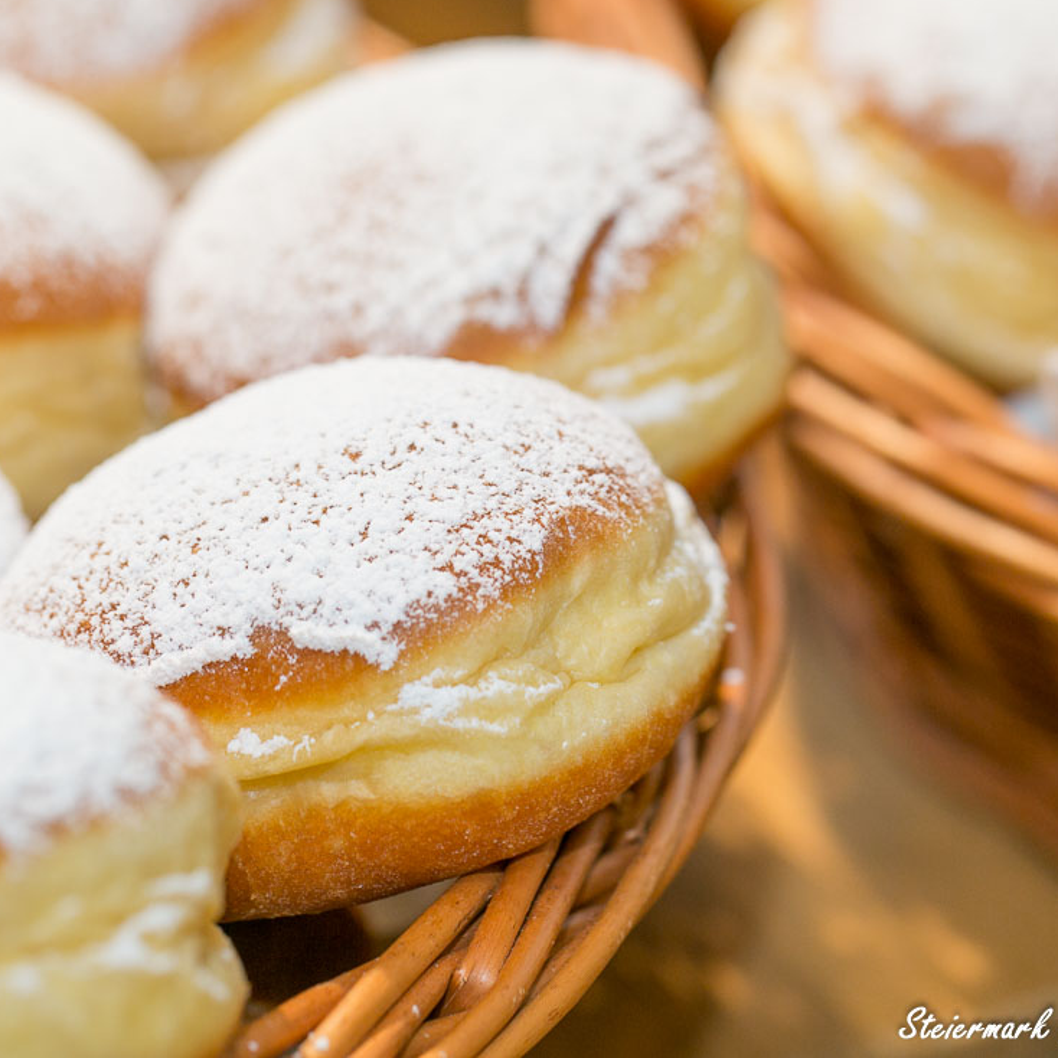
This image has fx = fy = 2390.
**I'd like the distance from the camera to the spot at (x=655, y=338).
(A) 35 centimetres
(B) 20 centimetres
(C) 61 centimetres
(D) 108 centimetres**
(A)

**I'd like the distance from the camera to the round pastry at (x=391, y=613).
(A) 19 centimetres
(B) 28 centimetres**
(B)

**I'd like the distance from the camera to the spot at (x=682, y=189).
(A) 4 centimetres
(B) 17 centimetres
(C) 35 centimetres
(D) 8 centimetres**
(C)

